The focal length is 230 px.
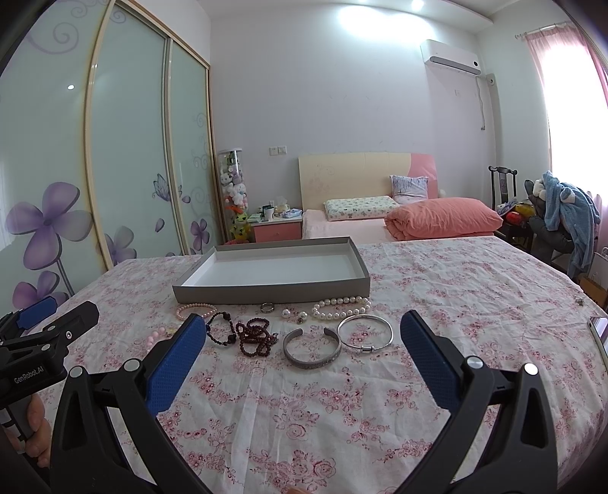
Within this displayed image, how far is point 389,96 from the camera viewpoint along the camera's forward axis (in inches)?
79.09

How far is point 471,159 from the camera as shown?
2.184 meters

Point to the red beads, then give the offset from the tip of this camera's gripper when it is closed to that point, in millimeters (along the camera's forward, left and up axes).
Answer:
(257,336), offset (151, 60, -79)

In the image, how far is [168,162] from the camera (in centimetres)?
141.9

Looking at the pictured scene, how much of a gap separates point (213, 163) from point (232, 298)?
2.254 m

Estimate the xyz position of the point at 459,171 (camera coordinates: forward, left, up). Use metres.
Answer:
(2.242, -1.865, 0.891)

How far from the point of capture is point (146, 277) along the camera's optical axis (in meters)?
0.476

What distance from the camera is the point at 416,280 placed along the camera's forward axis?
0.373 m

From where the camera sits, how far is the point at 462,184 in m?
2.288

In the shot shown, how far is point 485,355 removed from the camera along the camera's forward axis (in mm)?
185

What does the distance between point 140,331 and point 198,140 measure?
2.099 m

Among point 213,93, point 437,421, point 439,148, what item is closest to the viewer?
point 437,421

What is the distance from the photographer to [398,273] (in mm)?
408

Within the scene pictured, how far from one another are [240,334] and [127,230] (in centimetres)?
118.1

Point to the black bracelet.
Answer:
(220,331)

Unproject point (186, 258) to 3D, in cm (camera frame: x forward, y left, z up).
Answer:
(58.5, 32.1, -3.2)

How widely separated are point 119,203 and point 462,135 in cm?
329.4

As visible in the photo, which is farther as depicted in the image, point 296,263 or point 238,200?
point 238,200

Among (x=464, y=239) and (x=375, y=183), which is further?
(x=375, y=183)
